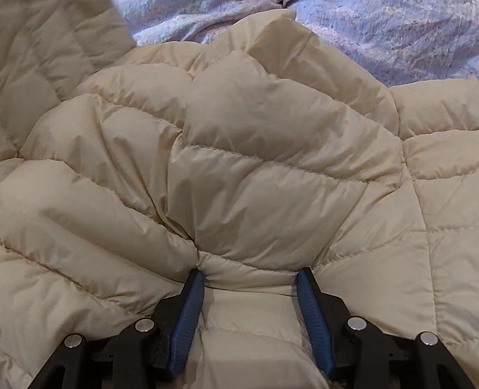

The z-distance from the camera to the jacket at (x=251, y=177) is 11 centimetres.
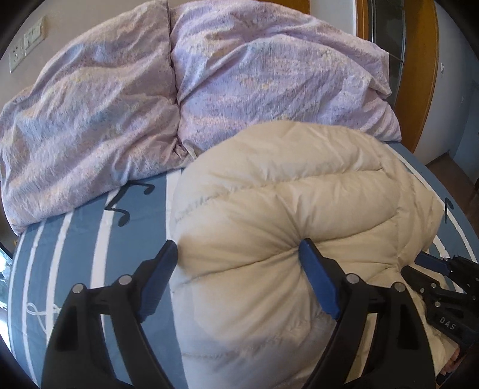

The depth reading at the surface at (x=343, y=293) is 6 centimetres.
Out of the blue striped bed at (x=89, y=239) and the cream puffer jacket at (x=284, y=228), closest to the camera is the cream puffer jacket.
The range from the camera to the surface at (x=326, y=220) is 11 centimetres.
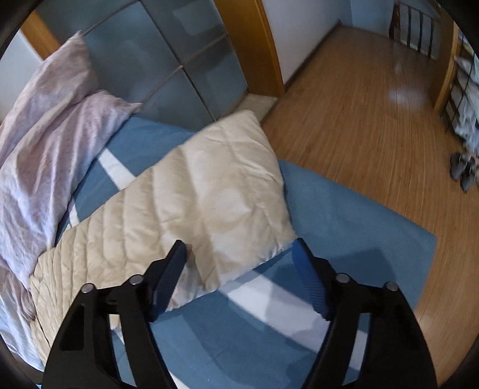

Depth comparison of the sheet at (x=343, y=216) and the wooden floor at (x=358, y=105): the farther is the wooden floor.
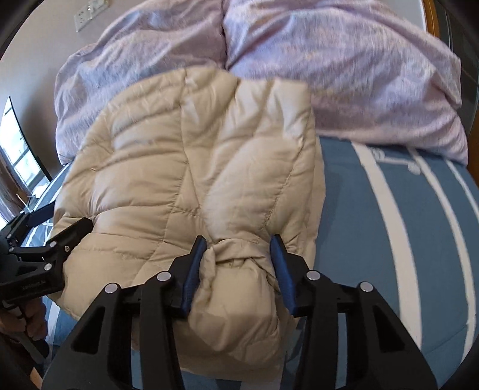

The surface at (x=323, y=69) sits 20 centimetres from the camera.
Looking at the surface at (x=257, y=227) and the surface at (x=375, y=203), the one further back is the surface at (x=375, y=203).
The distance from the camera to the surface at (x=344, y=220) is 15 centimetres.
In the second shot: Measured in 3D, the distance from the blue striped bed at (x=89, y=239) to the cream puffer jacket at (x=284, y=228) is 30 centimetres.
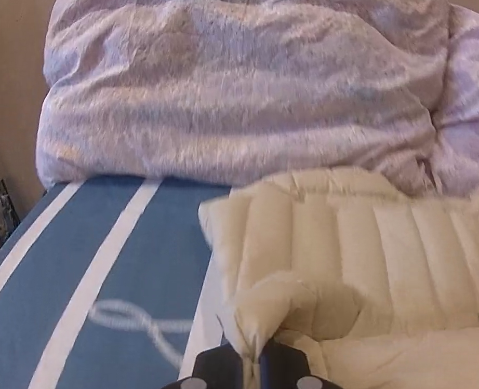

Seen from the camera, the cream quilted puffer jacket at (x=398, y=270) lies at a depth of 25 centimetres.
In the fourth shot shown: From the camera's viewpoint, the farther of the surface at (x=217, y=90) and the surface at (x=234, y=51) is the surface at (x=234, y=51).
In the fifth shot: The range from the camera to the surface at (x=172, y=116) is 42 centimetres.
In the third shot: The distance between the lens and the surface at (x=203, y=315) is 11 centimetres.
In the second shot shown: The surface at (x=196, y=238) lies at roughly 11 centimetres from the camera.
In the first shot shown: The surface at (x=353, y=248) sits 11 centimetres from the camera.
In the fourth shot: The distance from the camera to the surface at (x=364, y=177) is 19 centimetres.
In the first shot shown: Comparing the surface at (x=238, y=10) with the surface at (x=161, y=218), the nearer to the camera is the surface at (x=161, y=218).
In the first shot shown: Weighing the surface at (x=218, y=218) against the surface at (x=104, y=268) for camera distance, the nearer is the surface at (x=104, y=268).
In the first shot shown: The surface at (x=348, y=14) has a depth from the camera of 25 centimetres.
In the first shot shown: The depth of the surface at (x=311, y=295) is 9 centimetres.
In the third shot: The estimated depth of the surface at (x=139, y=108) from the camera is 32 centimetres.
